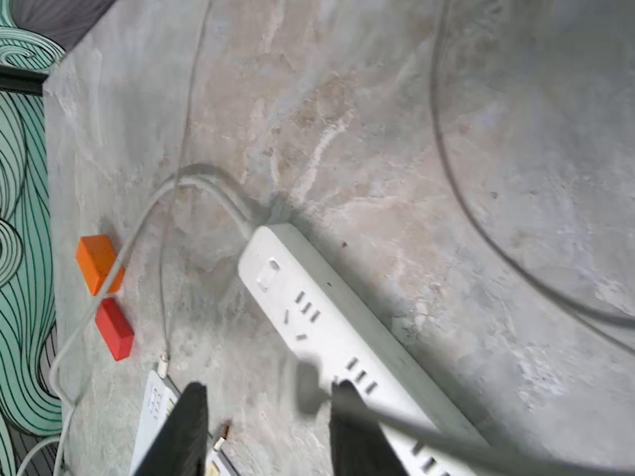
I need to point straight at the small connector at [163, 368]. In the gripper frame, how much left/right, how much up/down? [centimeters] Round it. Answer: 9 centimetres to the left, 20 centimetres down
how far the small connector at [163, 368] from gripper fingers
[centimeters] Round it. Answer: approx. 28 centimetres
